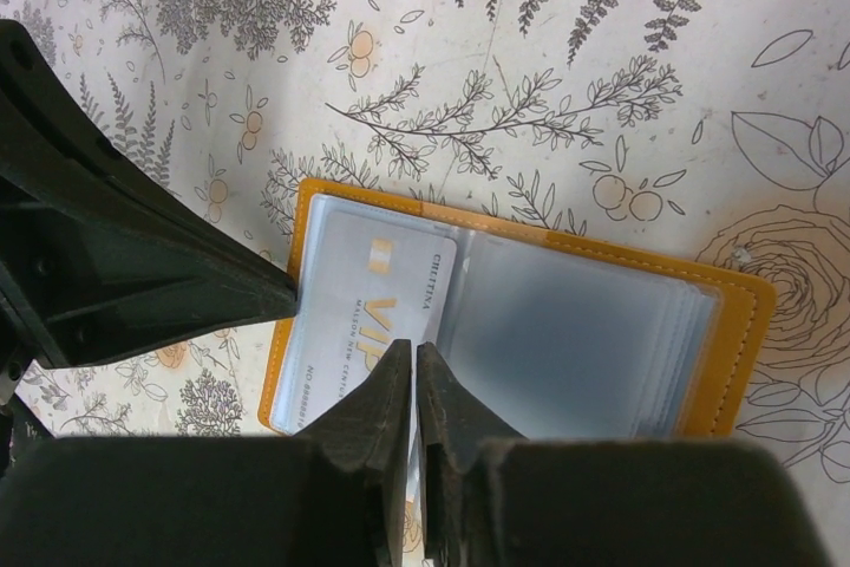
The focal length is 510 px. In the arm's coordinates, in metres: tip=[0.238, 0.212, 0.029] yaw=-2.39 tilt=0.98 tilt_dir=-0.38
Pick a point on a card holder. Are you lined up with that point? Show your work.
Card holder: pixel (596, 336)
Spot straight below the gripper: (452, 343)
Offset right in the image ≈ 0.048 m
Offset up in the image ≈ 0.006 m
Image right, in the arm's axes = (cos(yaw), sin(yaw)) = (cos(-2.39), sin(-2.39)) = (-0.731, -0.683)
Image up, in the arm's axes = (-sin(yaw), cos(yaw)) = (0.683, -0.731)
Move = offset right · image right + offset up · image up = 0.048 · (-0.731, -0.683) + 0.006 · (0.683, -0.731) = (-0.031, -0.037) m
Target = tip + move = (0.238, 0.212) + (-0.031, -0.037) = (0.207, 0.175) m
Length of the move = √((-0.031)² + (-0.037)²) = 0.048 m
Lined up (within 0.02 m)? 0.048 ≥ 0.02, so no
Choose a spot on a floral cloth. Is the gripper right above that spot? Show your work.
Floral cloth: pixel (673, 126)
Spot straight below the gripper: (452, 343)
Offset right in the image ≈ 0.067 m
Offset up in the image ≈ 0.061 m
Image right, in the arm's axes = (cos(yaw), sin(yaw)) = (cos(-2.39), sin(-2.39)) = (-0.731, -0.683)
Image up, in the arm's axes = (-sin(yaw), cos(yaw)) = (0.683, -0.731)
Move = offset right · image right + offset up · image up = 0.067 · (-0.731, -0.683) + 0.061 · (0.683, -0.731) = (-0.007, -0.090) m
Target = tip + move = (0.238, 0.212) + (-0.007, -0.090) = (0.231, 0.122) m
Length of the move = √((-0.007)² + (-0.090)²) = 0.090 m
Lined up (within 0.02 m)? 0.090 ≥ 0.02, so no
